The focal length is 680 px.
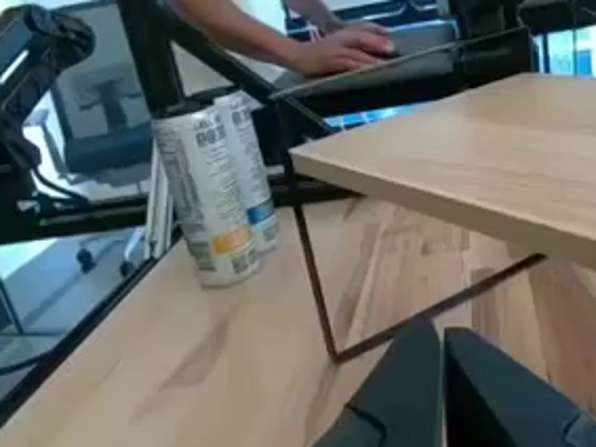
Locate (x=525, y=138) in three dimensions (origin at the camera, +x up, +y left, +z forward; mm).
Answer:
(42, -113, 327)

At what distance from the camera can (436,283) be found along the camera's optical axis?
1.739 feet

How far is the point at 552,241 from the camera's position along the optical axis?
0.746 ft

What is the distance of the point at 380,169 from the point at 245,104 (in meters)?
0.331

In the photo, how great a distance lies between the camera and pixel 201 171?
0.589 m

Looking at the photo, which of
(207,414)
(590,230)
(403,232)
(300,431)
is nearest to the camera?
(590,230)

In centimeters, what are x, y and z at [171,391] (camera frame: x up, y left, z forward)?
(-11.3, 8.3, 47.6)

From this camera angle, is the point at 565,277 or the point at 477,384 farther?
the point at 565,277

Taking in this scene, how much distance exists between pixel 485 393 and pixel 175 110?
21.51 inches

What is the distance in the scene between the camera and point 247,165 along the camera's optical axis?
0.643 metres

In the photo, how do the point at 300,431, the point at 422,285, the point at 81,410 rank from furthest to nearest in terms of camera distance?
the point at 422,285 → the point at 81,410 → the point at 300,431

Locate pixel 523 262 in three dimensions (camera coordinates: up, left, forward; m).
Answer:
(-0.031, -0.181, 0.528)

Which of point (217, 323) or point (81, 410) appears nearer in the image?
point (81, 410)

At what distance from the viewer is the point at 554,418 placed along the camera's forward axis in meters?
0.069

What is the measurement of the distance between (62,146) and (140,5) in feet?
9.224

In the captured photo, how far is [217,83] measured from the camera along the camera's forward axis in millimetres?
802

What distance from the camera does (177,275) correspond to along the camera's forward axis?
67.1 cm

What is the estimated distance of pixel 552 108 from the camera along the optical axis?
0.364 metres

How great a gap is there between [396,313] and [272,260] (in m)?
0.177

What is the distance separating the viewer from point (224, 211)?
0.609 m

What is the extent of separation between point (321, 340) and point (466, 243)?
0.171 m

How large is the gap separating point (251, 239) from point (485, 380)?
0.561 meters
